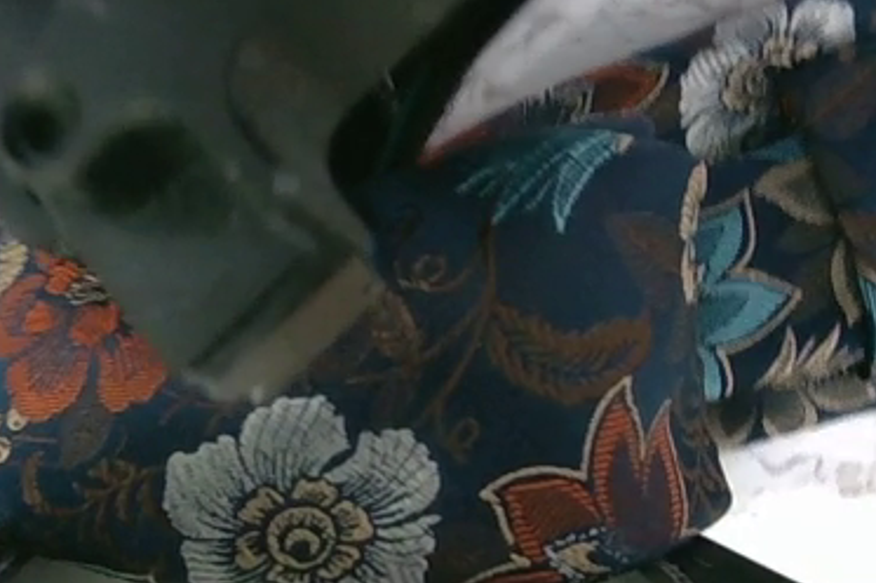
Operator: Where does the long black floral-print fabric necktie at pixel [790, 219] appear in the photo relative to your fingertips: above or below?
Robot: In the photo, the long black floral-print fabric necktie at pixel [790, 219] is above the fingertips.
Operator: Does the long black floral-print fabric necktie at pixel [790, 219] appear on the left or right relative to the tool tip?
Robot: In this image, the long black floral-print fabric necktie at pixel [790, 219] sits on the gripper's right.
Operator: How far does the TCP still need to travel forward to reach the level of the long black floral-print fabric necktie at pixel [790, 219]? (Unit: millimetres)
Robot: Moving straight along its axis, the tool tip reaches the level of the long black floral-print fabric necktie at pixel [790, 219] after 13 mm.
